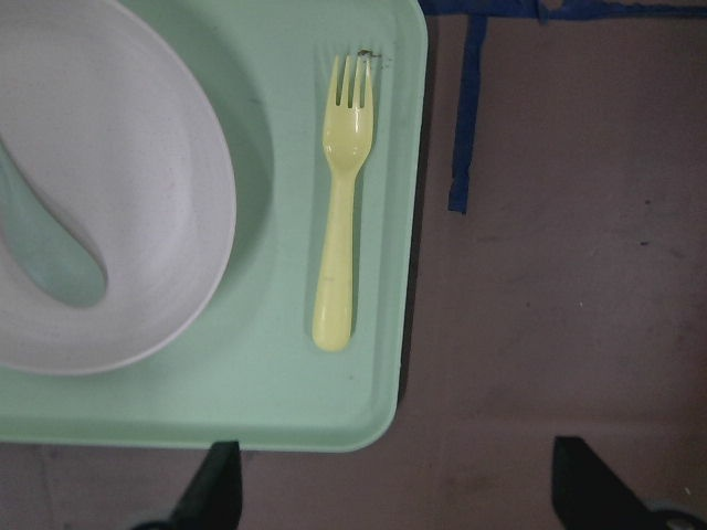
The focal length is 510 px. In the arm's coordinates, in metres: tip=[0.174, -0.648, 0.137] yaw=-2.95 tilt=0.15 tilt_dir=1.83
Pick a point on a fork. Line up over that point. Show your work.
Fork: pixel (347, 138)
Going straight down, the gripper lands at: (374, 308)
Error right in the picture ≈ -0.013 m
Error up in the picture ≈ 0.096 m
Picture right, in the arm's axes = (cos(yaw), sin(yaw)) = (cos(-2.95), sin(-2.95)) = (-0.982, -0.190)
Picture up, in the arm's axes = (-sin(yaw), cos(yaw)) = (0.190, -0.982)
Move = error right · picture right + error up · picture up = -0.013 · (-0.982, -0.190) + 0.096 · (0.190, -0.982) = (0.031, -0.092) m
Goal = tip + move = (0.174, -0.648) + (0.031, -0.092) = (0.205, -0.740) m
Distance to move = √(0.031² + (-0.092)²) = 0.097 m
Lined up already (within 0.02 m)? 0.097 ≥ 0.02, so no
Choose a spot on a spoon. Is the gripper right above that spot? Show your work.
Spoon: pixel (48, 253)
Going straight down, the gripper lands at: (374, 308)
Error right in the picture ≈ -0.178 m
Error up in the picture ≈ 0.040 m
Picture right, in the arm's axes = (cos(yaw), sin(yaw)) = (cos(-2.95), sin(-2.95)) = (-0.982, -0.190)
Picture up, in the arm's axes = (-sin(yaw), cos(yaw)) = (0.190, -0.982)
Move = error right · picture right + error up · picture up = -0.178 · (-0.982, -0.190) + 0.040 · (0.190, -0.982) = (0.182, -0.005) m
Goal = tip + move = (0.174, -0.648) + (0.182, -0.005) = (0.356, -0.653) m
Distance to move = √(0.182² + (-0.005)²) = 0.182 m
Lined up (within 0.02 m)? 0.182 ≥ 0.02, so no
